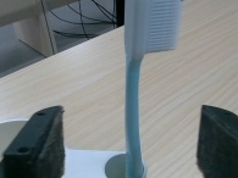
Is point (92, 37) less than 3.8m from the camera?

Yep.

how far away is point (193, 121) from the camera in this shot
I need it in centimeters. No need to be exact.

Approx. 29cm.

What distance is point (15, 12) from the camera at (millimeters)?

Approx. 1469mm.

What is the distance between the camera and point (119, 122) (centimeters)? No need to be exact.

Approx. 30cm.

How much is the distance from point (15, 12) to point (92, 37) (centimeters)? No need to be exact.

Approx. 58cm.

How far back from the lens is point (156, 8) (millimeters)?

Approx. 95mm.

